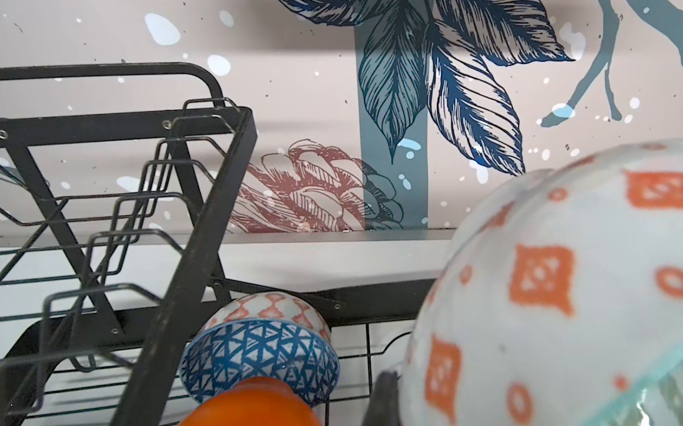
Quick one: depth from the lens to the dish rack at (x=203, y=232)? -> Approximately 18.2 cm.
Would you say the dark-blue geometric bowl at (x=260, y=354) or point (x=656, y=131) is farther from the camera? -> Point (x=656, y=131).
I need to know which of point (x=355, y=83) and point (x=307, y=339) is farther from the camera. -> Point (x=355, y=83).
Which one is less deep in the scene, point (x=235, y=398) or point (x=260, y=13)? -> Point (x=235, y=398).
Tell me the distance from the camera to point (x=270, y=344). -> Approximately 31.1 cm.
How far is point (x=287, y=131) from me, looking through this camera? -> Approximately 49.8 cm.
